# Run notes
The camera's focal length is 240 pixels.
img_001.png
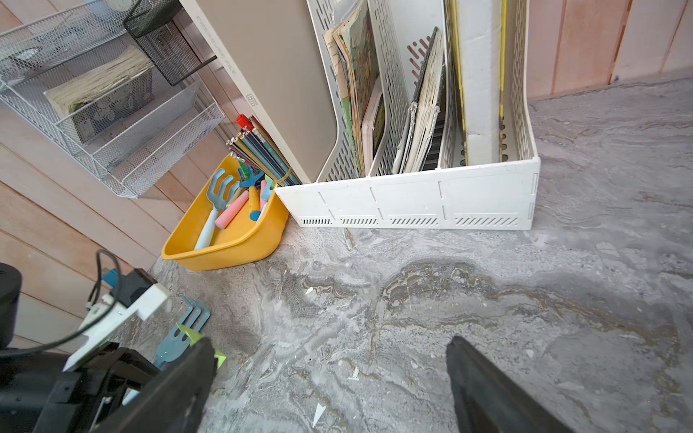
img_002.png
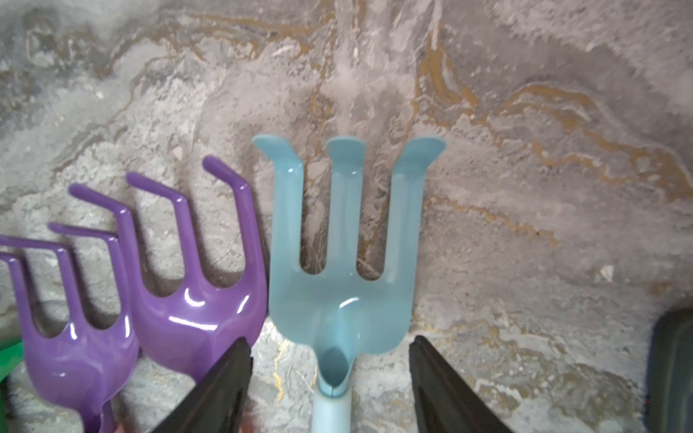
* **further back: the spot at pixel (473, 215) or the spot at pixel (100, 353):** the spot at pixel (100, 353)
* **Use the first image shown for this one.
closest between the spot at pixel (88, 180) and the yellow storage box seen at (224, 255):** the yellow storage box seen at (224, 255)
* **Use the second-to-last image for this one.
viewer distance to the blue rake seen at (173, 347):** 39 centimetres
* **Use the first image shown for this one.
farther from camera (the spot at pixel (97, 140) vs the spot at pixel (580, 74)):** the spot at pixel (97, 140)
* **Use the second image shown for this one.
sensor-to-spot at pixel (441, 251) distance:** 11 centimetres
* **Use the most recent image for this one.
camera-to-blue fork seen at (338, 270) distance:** 11 centimetres
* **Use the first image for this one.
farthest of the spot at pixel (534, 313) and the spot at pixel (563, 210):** the spot at pixel (563, 210)
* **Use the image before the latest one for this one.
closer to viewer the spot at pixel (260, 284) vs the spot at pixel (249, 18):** the spot at pixel (249, 18)
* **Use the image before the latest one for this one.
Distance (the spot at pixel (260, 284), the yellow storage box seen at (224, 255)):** 8 centimetres
